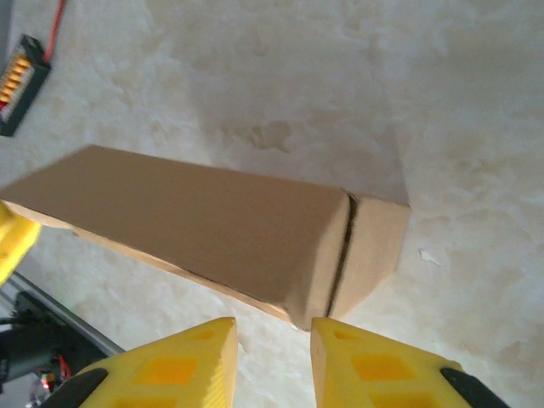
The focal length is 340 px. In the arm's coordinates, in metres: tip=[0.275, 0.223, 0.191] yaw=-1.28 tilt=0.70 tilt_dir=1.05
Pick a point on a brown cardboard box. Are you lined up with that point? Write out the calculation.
Brown cardboard box: at (299, 250)
Going straight down, the gripper lands at: (321, 306)
Error right in the image ≈ 0.002 m
Error up in the image ≈ 0.023 m
Image right, in the arm's axes = (cos(yaw), sin(yaw)) = (cos(-1.28), sin(-1.28)) = (0.287, -0.958)
Image up, in the arm's axes = (-sin(yaw), cos(yaw)) = (0.958, 0.287)
Move = error right × image right + error up × image up = 0.002 × (0.287, -0.958) + 0.023 × (0.958, 0.287) = (0.023, 0.005) m
New position = tip + move = (0.275, 0.223) + (0.023, 0.005) = (0.298, 0.228) m
Distance to move = √(0.023² + 0.005²) = 0.024 m
Lined up (within 0.02 m)? 0.024 ≥ 0.02, so no
